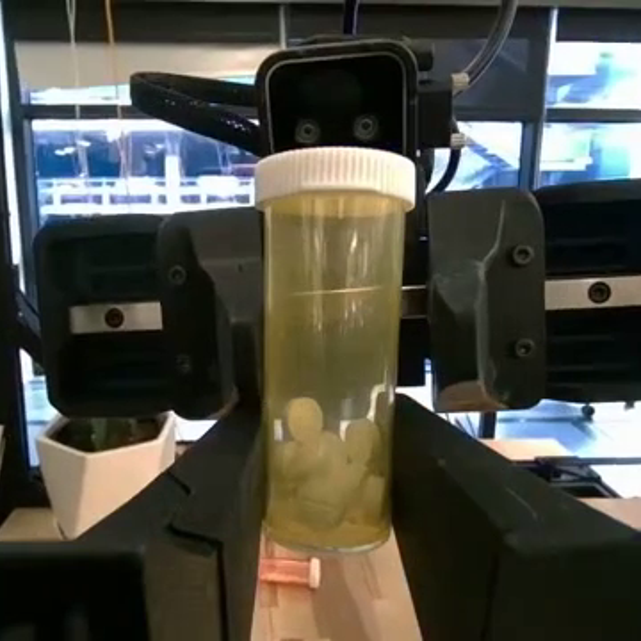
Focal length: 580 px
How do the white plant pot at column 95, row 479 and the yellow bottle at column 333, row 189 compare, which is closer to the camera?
The yellow bottle is closer to the camera.
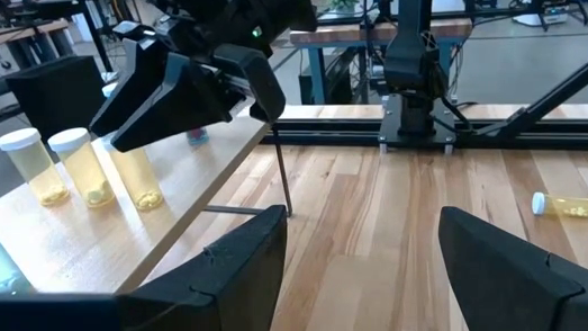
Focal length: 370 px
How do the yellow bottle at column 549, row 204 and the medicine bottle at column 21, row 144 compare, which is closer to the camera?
The medicine bottle is closer to the camera.
